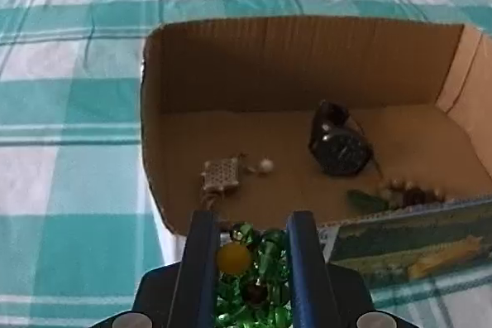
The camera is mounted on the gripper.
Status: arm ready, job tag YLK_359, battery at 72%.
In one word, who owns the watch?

Unknown

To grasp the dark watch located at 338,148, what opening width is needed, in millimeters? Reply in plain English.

In reality, the dark watch located at 338,148 is 42 mm wide.

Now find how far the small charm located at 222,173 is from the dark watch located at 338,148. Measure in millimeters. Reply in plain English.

The direct distance between the dark watch located at 338,148 and the small charm located at 222,173 works out to 94 mm.

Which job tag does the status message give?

The job tag is YLK_359.

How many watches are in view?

There is one watch in view.

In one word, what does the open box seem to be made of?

Cardboard

